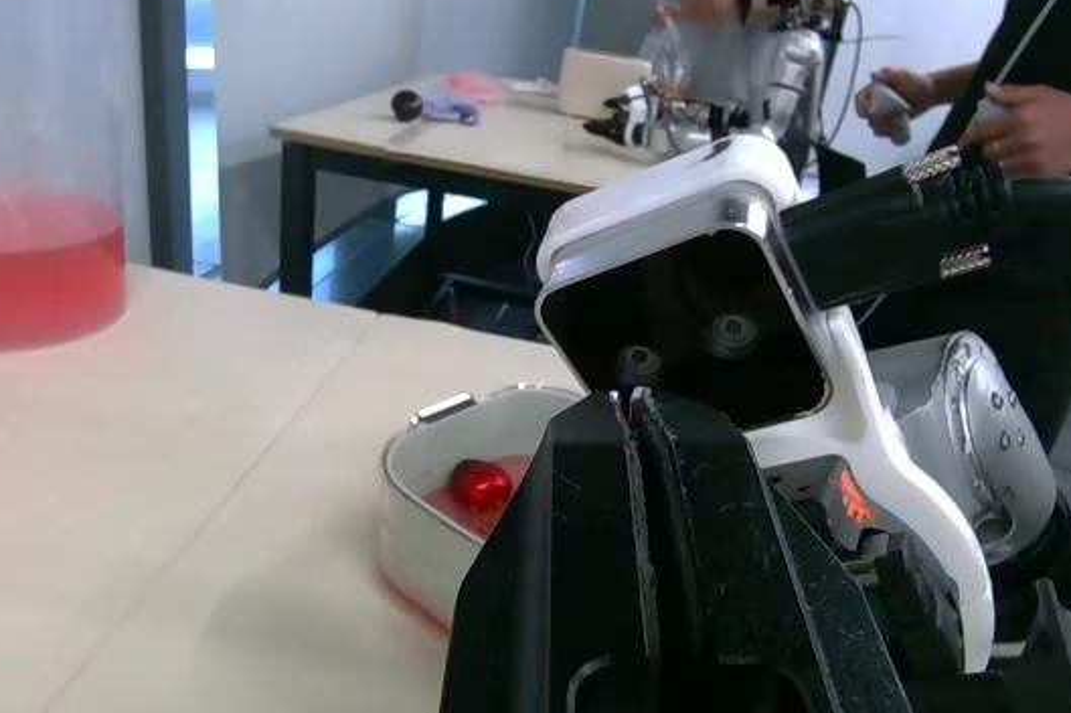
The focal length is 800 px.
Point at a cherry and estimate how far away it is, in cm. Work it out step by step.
Location: (480, 487)
Opposite edges: (481, 460), (481, 511)
Span in pixels = 511 - 460 = 51 px
Actual span ≈ 2.7 cm
Distance = focal length × actual span / span in pixels = 800 × 2.7 / 51 = 42.4 cm
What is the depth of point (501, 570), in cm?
6.6
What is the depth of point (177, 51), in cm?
113.0
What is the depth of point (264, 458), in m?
0.489
